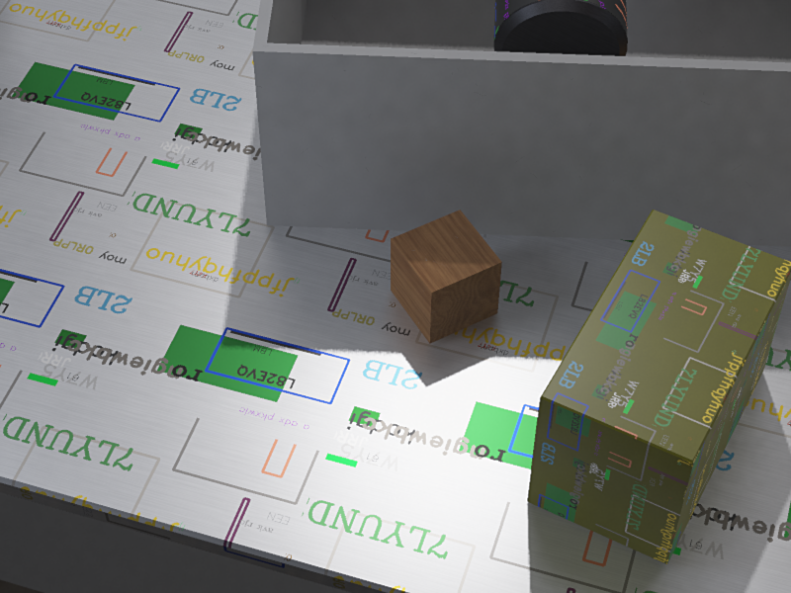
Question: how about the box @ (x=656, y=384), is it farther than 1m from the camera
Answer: no

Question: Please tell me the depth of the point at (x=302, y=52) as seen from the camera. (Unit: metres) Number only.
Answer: 0.759

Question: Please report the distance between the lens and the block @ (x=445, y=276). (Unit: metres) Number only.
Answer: 0.779

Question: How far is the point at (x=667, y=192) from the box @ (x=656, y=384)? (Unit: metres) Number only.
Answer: 0.161

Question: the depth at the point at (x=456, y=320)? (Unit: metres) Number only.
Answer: 0.800

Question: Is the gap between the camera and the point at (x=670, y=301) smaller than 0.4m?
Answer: no

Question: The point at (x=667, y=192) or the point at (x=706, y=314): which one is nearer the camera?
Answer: point at (x=706, y=314)

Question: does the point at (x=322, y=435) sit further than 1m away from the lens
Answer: no

